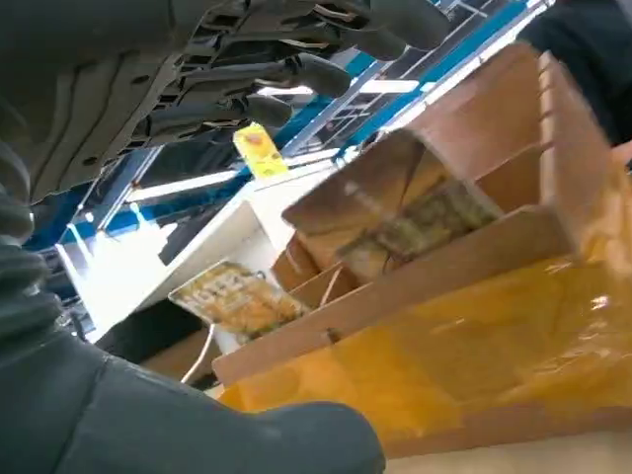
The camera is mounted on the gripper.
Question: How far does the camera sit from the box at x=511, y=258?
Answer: 11.1 centimetres

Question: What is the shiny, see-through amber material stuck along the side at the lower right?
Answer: Packing tape

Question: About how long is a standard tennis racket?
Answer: A standard adult tennis racket is about 27 inches (69 cm) long.

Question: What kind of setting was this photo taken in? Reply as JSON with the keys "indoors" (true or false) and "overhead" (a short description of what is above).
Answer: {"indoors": true, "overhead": "blue beams and bright strip lights"}

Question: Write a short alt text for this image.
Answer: Tilted view of a divided cardboard box beneath a dark robotic hand

